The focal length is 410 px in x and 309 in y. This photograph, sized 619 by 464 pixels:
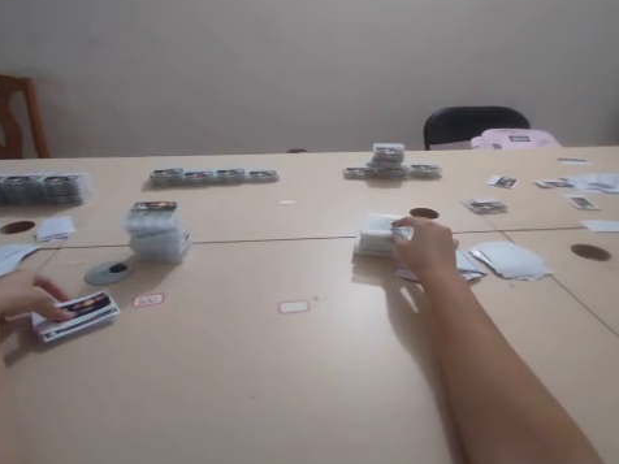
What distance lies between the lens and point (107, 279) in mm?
589

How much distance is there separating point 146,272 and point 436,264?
1.319 ft

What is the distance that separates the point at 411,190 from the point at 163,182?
1.779 feet

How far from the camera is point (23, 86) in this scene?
1893mm

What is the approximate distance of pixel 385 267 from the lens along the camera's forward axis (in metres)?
0.59

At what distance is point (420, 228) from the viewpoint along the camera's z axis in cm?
51.3

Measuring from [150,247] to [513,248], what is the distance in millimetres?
546

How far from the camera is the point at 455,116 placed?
1627mm

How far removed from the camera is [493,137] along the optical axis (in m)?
1.57

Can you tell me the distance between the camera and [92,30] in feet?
6.19

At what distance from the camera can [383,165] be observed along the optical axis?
36.17 inches

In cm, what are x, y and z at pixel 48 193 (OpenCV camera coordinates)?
(-50.5, -10.0, 79.8)

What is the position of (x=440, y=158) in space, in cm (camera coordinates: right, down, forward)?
(34.4, -25.4, 105.7)

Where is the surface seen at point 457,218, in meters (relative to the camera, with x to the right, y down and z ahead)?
(0.272, -0.034, 0.749)

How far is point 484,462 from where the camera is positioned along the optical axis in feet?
1.02
